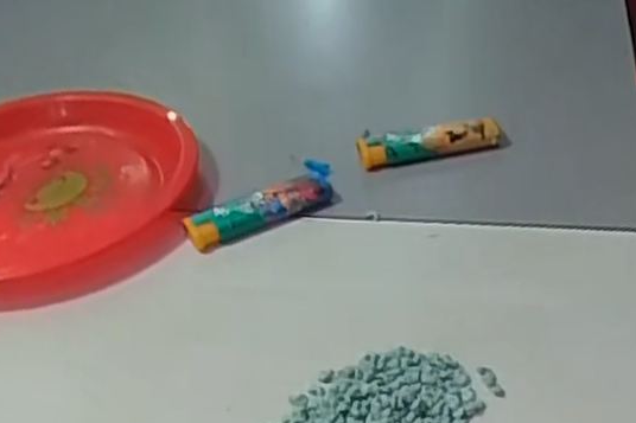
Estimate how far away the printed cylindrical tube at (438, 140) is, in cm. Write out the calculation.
Endpoints: (358, 154), (500, 126)
Actual size ≈ 8.1 cm
Apparent size = √((500 - 358)² + (154 - 126)²) = 145 px
Focal length ≈ 850 px
Distance from the camera = focal length · actual size / apparent size = 850 · 8.1 / 145 = 47.5 cm
